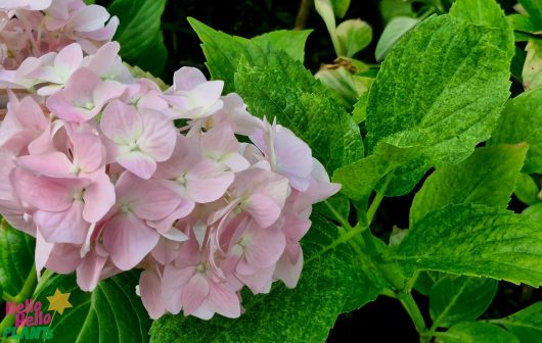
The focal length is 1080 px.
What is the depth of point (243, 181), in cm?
48.8
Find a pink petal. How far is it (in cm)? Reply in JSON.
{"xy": [128, 240], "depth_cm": 48.3}
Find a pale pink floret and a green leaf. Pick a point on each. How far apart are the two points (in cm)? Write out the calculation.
Pale pink floret: at (135, 218), depth ~ 48.2 cm
Green leaf: at (438, 95), depth ~ 55.2 cm
Difference in the image plane ~ 15.7 cm
Depth difference = 55.2 - 48.2 = 7.0 cm
Straight-line distance = sqrt(difference in the image plane**2 + depth difference**2) = sqrt(15.7**2 + 7.0**2) = 17.2 cm
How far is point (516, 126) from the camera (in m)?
0.613
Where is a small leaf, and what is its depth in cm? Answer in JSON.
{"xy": [301, 108], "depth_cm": 56.2}
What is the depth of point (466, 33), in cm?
54.3
